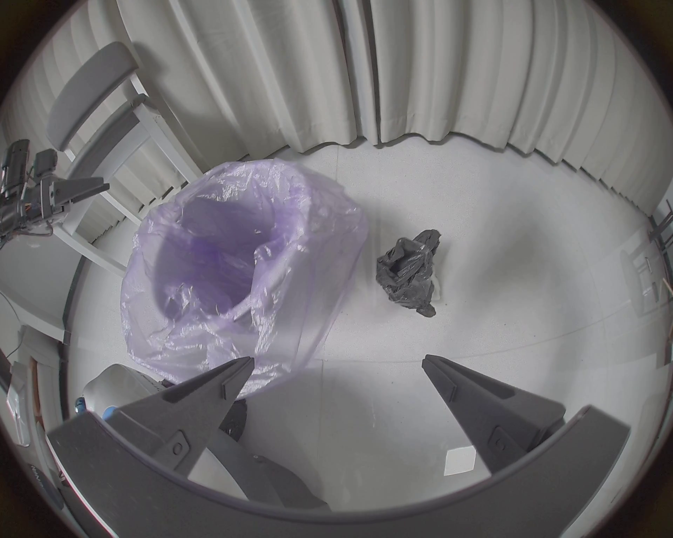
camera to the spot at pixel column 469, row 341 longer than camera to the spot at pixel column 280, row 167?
Yes
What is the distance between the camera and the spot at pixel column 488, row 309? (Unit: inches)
11.4 in
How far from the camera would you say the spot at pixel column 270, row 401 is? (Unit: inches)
11.4 in
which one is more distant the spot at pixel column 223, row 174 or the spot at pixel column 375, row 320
The spot at pixel column 375, row 320
